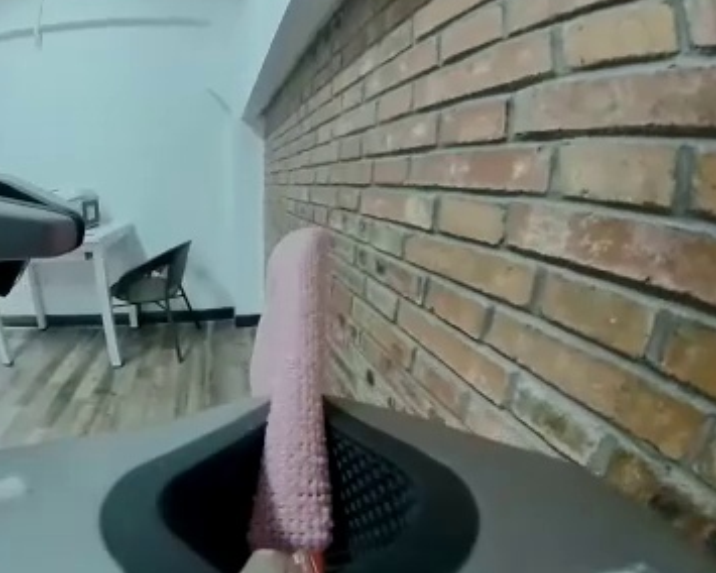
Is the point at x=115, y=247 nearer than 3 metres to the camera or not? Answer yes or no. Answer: Yes
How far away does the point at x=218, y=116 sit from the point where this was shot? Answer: 1.67 metres
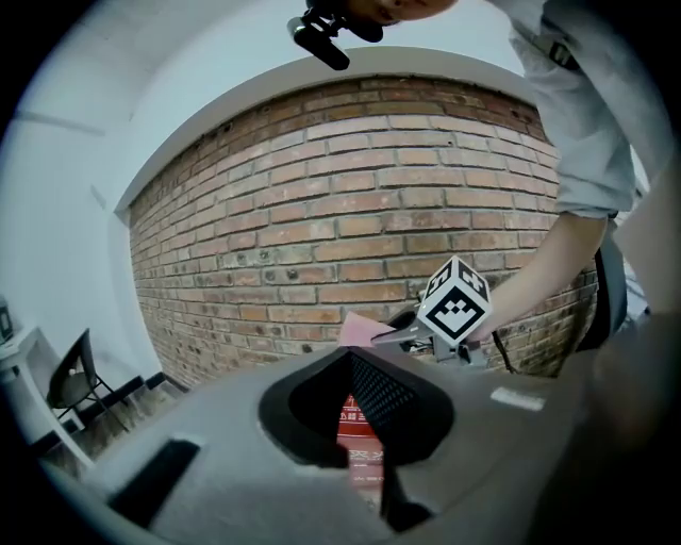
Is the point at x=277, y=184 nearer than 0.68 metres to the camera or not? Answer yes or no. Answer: Yes
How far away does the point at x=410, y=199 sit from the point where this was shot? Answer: 0.37 metres
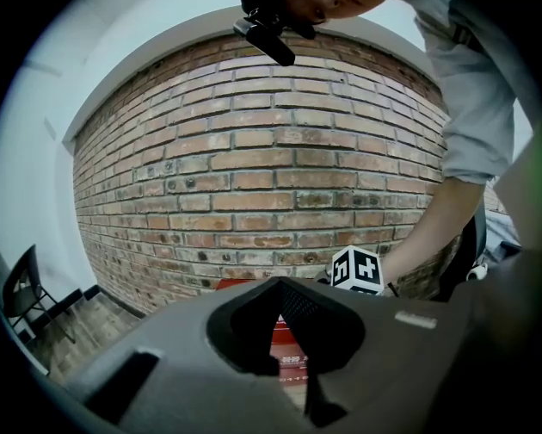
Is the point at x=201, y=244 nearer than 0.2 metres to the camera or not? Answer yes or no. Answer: No
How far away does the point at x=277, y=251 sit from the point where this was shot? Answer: 0.39 metres
